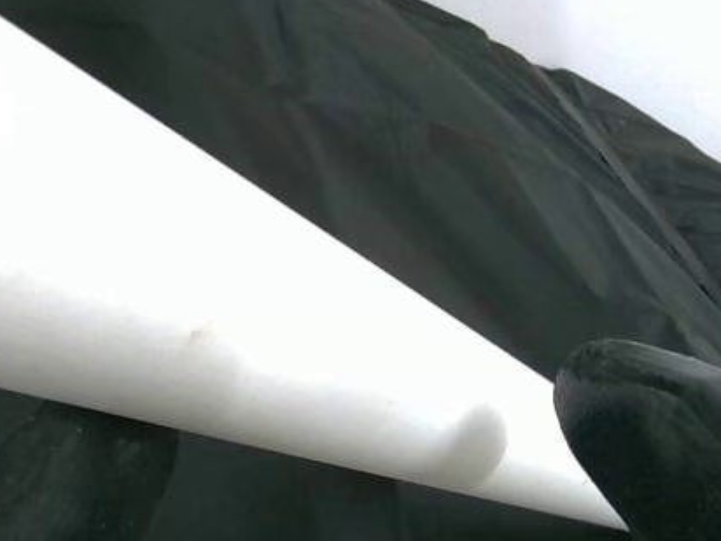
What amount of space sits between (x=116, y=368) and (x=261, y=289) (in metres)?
0.02

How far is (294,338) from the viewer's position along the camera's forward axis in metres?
0.09

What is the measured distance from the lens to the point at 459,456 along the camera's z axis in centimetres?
11.7

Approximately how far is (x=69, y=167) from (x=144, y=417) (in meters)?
0.03

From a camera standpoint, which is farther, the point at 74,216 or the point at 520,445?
the point at 520,445

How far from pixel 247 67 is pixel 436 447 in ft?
0.74

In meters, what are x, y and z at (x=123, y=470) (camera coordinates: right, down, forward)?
(-0.026, 0.022, 0.075)

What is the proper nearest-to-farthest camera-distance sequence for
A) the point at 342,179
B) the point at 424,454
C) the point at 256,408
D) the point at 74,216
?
the point at 74,216
the point at 256,408
the point at 424,454
the point at 342,179

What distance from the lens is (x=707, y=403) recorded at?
76mm

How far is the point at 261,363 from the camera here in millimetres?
84

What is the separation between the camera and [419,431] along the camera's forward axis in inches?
4.29

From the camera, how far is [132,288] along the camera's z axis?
70mm

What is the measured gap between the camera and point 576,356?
3.92 inches

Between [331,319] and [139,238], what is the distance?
0.098ft

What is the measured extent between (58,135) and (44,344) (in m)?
0.02

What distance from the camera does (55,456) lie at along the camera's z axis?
7.0cm

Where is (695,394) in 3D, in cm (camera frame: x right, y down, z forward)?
(3.6, 1.3, 7.8)

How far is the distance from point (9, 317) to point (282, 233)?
0.118 feet

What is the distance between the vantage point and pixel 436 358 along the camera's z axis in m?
0.11

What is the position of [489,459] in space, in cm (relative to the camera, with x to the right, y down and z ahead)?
(2.2, 3.2, 12.2)

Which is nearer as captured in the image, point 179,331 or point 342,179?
point 179,331

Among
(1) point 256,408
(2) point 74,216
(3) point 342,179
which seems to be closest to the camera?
(2) point 74,216

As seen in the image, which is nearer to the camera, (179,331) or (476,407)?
(179,331)
